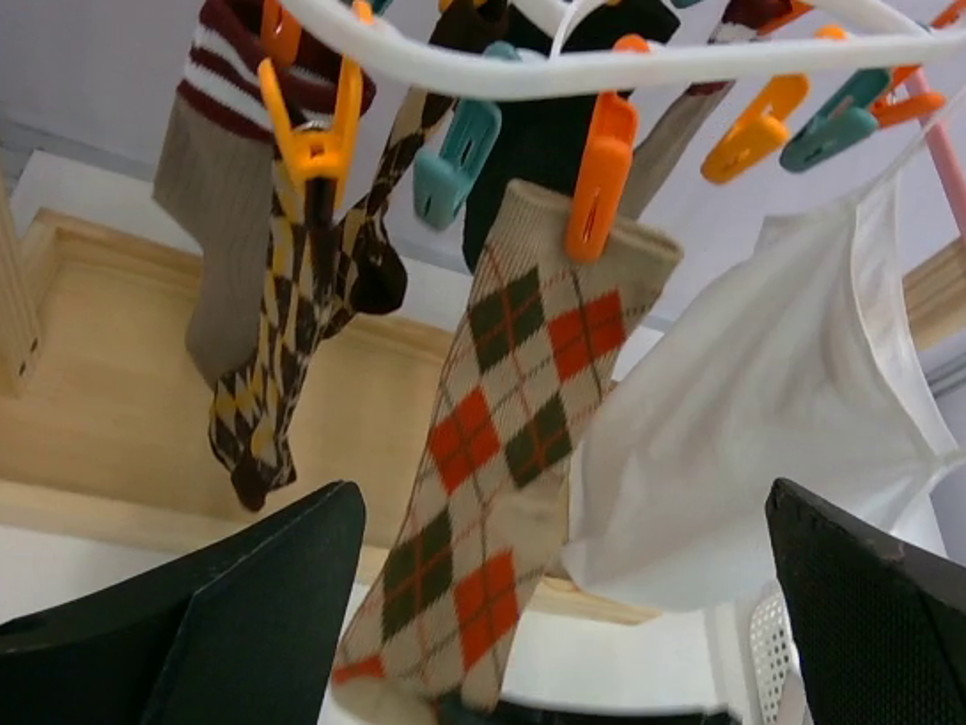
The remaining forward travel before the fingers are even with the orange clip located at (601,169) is 12.3cm.
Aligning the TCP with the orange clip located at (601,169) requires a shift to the right.
